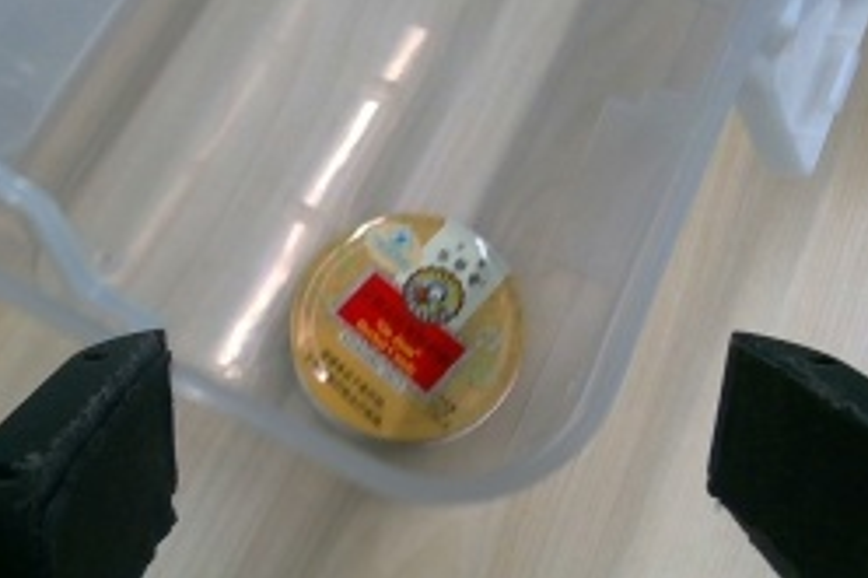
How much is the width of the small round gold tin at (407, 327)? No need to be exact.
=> About 7 cm.
